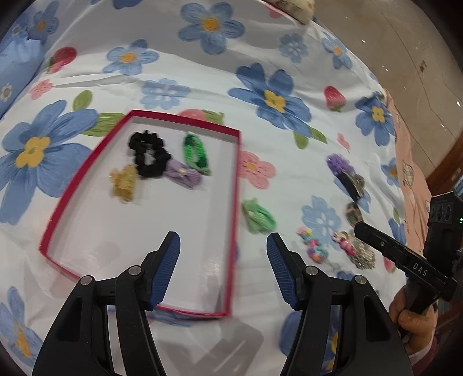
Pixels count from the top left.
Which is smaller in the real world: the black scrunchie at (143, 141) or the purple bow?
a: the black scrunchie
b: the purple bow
b

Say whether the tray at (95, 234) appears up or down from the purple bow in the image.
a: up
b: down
b

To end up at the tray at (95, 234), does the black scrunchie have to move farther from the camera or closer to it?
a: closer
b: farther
a

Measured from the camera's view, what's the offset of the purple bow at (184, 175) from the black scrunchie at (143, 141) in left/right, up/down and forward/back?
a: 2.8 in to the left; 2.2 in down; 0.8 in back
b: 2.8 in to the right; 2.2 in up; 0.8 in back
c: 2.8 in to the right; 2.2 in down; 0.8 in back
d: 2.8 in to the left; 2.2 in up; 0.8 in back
c

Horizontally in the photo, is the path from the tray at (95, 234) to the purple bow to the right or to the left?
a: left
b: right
b

